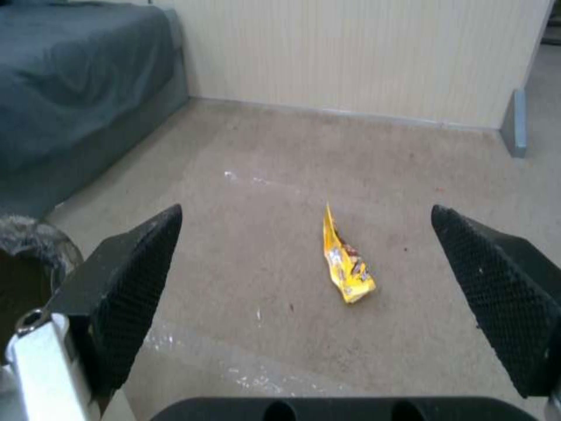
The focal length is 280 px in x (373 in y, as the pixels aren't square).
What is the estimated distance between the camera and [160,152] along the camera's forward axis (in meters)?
1.016

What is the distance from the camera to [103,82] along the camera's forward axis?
86.0 cm

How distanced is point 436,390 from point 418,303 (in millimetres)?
134

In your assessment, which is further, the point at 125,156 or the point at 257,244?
the point at 125,156

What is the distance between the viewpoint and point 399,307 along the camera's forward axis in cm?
56.2

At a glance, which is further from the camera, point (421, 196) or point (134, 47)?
point (134, 47)

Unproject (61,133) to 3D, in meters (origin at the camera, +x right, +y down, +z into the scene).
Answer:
(-0.586, -0.154, 0.755)

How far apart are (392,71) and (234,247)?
750 mm

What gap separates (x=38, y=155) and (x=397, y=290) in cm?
88.8

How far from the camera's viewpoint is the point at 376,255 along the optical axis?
65.2cm

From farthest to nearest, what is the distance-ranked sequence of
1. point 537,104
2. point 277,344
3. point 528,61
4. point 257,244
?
point 537,104
point 528,61
point 257,244
point 277,344

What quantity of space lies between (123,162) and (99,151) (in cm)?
8.2

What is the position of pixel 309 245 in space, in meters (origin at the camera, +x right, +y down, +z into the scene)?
(0.066, 0.062, 0.684)

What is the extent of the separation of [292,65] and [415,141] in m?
0.508

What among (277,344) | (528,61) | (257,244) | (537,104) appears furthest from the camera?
(537,104)

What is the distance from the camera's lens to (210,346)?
1.731 ft

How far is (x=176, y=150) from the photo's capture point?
40.26 inches

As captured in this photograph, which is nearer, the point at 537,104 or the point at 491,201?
the point at 491,201

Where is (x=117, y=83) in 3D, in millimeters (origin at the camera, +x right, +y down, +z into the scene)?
(-523, -303, 906)

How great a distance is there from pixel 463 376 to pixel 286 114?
907mm

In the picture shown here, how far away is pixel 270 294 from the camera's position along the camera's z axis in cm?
59.7

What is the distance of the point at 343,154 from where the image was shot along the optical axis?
95.1 cm

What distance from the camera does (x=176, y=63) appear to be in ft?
3.884
